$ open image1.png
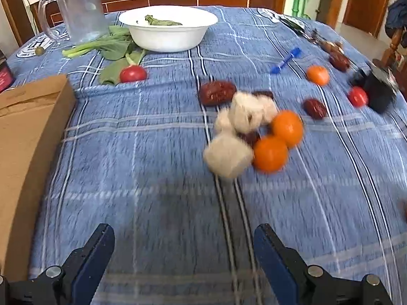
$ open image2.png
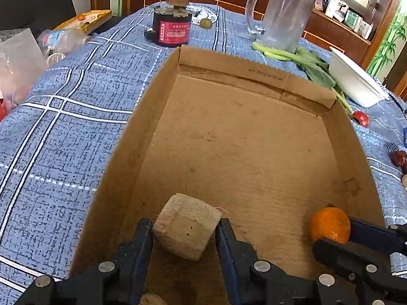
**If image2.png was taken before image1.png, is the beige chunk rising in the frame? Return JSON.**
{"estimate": "yes"}

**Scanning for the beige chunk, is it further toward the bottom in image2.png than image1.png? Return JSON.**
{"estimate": "yes"}

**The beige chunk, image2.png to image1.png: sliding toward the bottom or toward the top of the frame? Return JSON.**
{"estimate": "toward the top"}

